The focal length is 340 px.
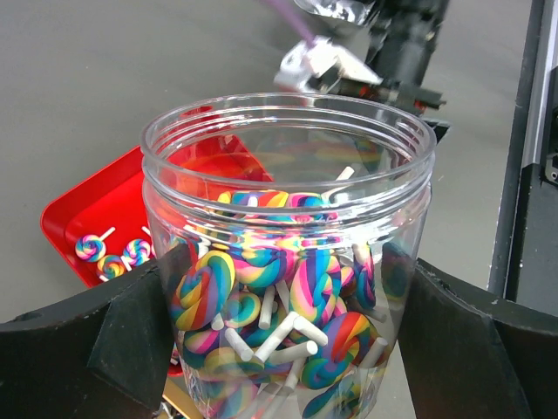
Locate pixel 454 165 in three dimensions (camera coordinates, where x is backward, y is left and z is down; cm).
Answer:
(-44.8, -22.7, -5.9)

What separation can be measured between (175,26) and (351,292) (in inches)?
16.96

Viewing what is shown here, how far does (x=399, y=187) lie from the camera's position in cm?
7.9

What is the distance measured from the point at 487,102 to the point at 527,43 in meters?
0.157

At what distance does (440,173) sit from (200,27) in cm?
35.5

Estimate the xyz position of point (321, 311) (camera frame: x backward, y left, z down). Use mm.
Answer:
(-84, -9, 25)

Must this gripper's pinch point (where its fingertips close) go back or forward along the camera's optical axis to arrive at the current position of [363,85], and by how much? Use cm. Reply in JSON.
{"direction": "forward", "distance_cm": 13.3}

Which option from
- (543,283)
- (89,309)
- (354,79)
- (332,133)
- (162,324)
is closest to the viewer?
(89,309)

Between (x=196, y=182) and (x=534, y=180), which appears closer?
(x=196, y=182)

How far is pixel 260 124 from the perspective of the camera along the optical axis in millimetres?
138

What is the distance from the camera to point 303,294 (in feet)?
0.268

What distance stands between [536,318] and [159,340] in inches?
4.14

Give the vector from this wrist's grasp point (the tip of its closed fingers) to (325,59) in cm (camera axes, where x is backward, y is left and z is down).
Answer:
(-9.4, -2.9, -12.7)

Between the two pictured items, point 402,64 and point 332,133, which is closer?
point 332,133

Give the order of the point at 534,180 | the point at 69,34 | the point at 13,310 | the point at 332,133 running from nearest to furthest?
the point at 332,133 < the point at 13,310 < the point at 69,34 < the point at 534,180

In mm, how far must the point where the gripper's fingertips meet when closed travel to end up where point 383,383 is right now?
295

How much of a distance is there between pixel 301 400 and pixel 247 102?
10.4 centimetres

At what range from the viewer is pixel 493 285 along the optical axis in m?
0.422

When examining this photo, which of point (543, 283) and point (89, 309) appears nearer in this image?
point (89, 309)

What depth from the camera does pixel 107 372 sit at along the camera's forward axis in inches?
3.18

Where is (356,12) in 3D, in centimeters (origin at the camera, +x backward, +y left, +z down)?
(-42.8, -9.2, -25.0)

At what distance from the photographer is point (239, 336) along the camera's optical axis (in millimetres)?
88

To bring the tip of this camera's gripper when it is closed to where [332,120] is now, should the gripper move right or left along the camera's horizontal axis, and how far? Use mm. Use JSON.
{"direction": "right", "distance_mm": 18}

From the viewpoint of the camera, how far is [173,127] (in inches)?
4.54

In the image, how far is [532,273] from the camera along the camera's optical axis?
43.2 centimetres

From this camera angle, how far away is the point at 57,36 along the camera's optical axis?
37.7 cm

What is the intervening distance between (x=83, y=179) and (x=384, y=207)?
1.170 ft
